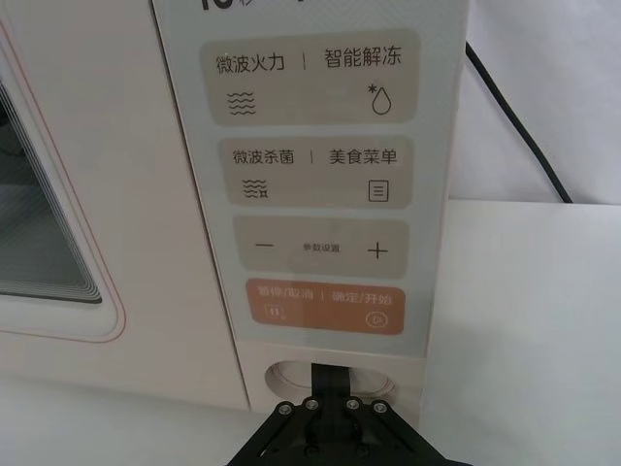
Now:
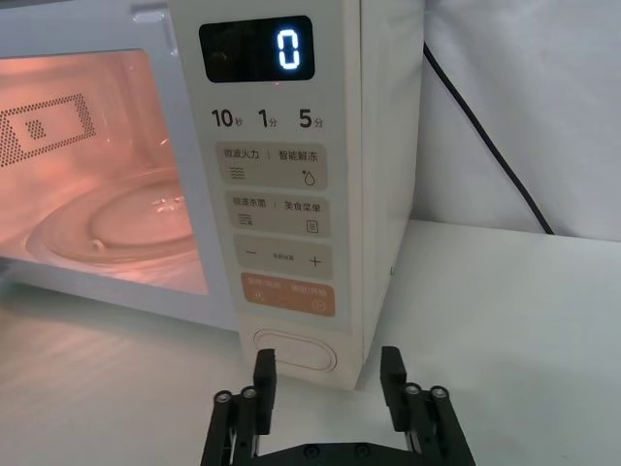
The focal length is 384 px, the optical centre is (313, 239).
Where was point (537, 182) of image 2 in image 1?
[554, 143]
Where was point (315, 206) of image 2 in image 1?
[388, 153]
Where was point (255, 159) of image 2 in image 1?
[277, 72]
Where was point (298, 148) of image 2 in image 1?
[364, 40]
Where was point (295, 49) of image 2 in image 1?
out of view
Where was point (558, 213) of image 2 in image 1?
[577, 177]
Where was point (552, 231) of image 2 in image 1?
[570, 199]
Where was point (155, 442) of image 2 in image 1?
out of view
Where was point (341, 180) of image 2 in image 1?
[442, 98]
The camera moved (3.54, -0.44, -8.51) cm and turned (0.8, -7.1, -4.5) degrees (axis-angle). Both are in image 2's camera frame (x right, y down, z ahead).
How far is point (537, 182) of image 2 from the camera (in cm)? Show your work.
Match in image 1: (554, 143)
Lens distortion: small
Without the rotation = (554, 143) rotated by (-0.8, 7.1, 4.5) degrees = (633, 163)
Parallax in x = 633 − 537 = 96 px
Pixels from centre = 633 − 313 = 320 px
Depth = (focal length × move right − pixels from centre × move ahead) ÷ parallax = (384 × 3.54 − 320 × (-8.51)) ÷ 96 = (1359.36 − (-2723.2)) ÷ 96 = 4082.56 ÷ 96 = 42.5 cm
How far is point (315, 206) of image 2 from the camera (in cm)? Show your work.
Match in image 1: (388, 153)
Lens distortion: small
Without the rotation = (388, 153) rotated by (-0.8, 7.1, 4.5) degrees = (445, 164)
Parallax in x = 445 − 315 = 130 px
Pixels from centre = 445 − 313 = 132 px
Depth = (focal length × move right − pixels from centre × move ahead) ÷ parallax = (384 × 3.54 − 132 × (-8.51)) ÷ 130 = (1359.36 − (-1123.32)) ÷ 130 = 2482.68 ÷ 130 = 19.1 cm
